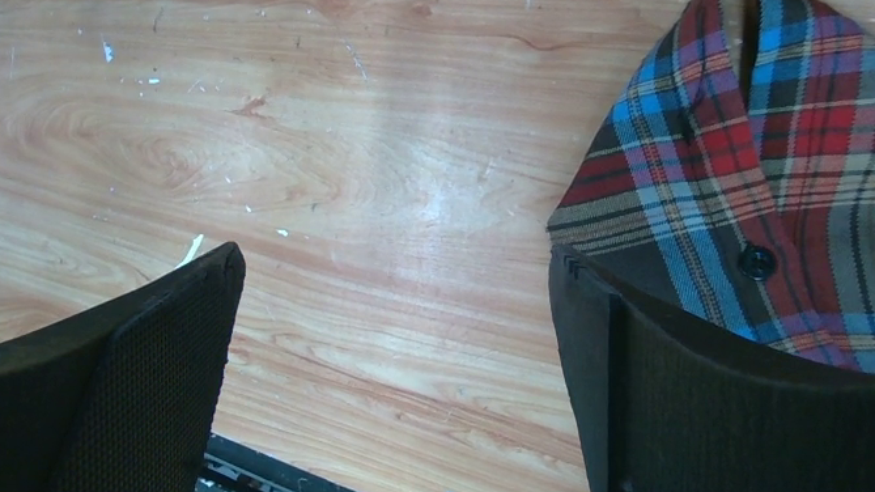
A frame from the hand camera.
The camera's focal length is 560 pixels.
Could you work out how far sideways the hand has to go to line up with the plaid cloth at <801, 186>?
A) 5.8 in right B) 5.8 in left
A
